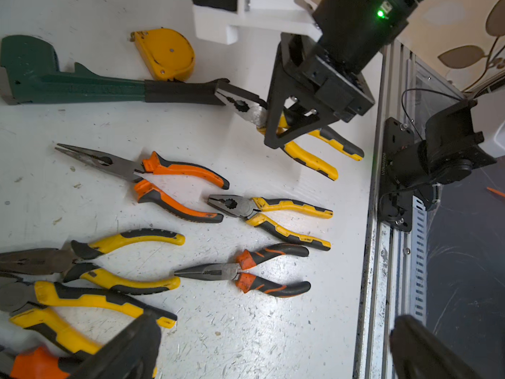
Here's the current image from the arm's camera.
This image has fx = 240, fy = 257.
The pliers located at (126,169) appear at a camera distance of 25 cm.
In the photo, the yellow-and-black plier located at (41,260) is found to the left of the gripper.
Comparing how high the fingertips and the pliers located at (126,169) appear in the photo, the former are lower.
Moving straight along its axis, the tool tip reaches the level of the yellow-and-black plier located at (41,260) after 10 cm.
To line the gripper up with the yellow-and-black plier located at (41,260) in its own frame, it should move 20 cm to the left and 6 cm down.
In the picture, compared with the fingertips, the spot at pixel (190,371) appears lower.
